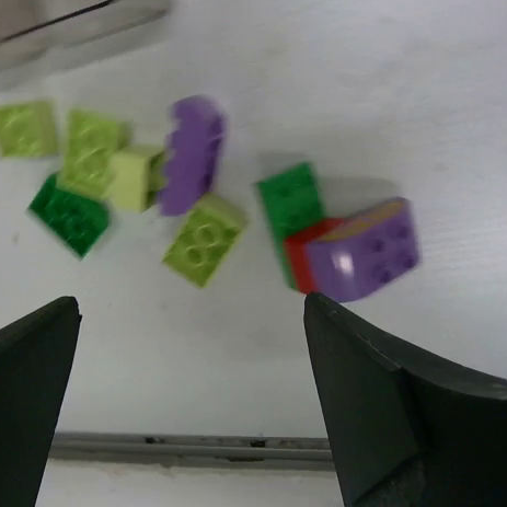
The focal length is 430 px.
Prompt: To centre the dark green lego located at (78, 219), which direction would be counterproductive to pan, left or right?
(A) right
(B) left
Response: (A) right

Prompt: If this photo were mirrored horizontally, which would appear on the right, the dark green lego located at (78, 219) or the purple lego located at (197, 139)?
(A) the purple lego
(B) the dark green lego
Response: (B) the dark green lego

